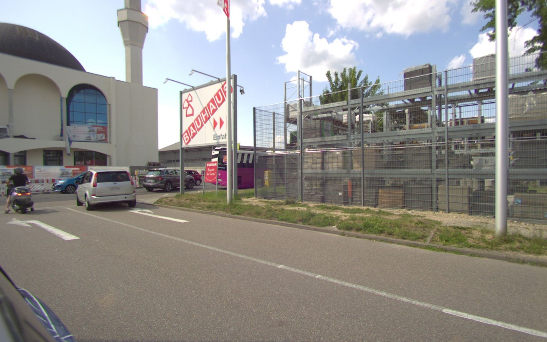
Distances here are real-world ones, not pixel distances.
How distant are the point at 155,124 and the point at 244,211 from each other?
102 ft

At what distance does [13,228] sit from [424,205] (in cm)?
1181

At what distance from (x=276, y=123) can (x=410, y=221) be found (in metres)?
8.52

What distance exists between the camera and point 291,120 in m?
13.8

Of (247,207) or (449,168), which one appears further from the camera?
(247,207)

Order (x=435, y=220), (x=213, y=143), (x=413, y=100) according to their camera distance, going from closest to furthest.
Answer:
(x=435, y=220)
(x=413, y=100)
(x=213, y=143)

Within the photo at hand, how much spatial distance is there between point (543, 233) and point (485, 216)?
2376mm

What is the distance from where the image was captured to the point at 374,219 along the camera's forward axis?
24.7 feet

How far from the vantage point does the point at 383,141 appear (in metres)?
10.9

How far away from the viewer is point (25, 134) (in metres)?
27.8

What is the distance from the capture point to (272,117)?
13.8 metres

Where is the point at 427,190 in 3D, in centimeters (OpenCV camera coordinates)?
(492, 63, 886)

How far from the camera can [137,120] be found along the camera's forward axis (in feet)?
114

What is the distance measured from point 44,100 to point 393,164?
33.9 metres

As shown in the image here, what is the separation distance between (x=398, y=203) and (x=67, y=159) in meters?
33.3

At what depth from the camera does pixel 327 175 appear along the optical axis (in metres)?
11.0

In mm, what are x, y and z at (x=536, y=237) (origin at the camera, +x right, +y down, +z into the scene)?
(5228, 1277, 5558)

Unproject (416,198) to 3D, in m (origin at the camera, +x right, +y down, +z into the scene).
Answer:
(4.77, 0.89, 9.18)

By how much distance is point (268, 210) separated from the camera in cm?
945

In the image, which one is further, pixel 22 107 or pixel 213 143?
pixel 22 107

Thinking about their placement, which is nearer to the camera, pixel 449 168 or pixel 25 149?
pixel 449 168

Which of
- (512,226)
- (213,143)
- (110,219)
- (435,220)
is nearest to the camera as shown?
(512,226)

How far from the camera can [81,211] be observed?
10875mm
